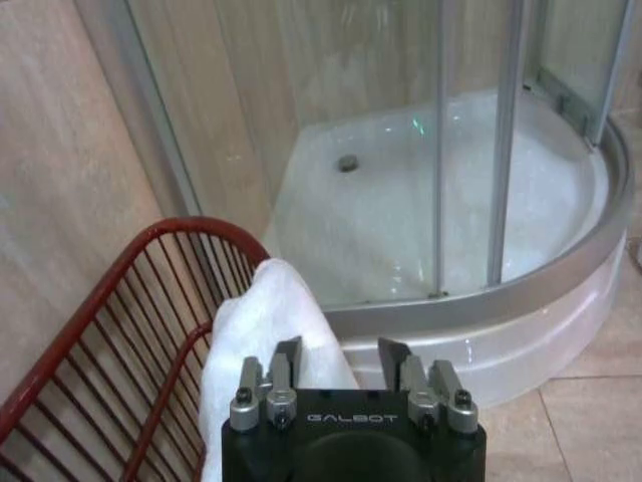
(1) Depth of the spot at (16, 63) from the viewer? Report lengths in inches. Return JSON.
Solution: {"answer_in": 11.5}
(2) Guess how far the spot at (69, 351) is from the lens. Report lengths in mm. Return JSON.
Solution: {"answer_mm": 309}
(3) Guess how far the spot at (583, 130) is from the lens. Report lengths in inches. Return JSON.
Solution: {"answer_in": 30.1}
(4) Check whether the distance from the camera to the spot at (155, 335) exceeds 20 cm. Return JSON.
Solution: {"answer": true}
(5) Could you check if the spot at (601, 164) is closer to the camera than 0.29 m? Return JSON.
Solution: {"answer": false}
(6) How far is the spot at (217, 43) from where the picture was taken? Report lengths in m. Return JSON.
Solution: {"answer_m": 0.367}
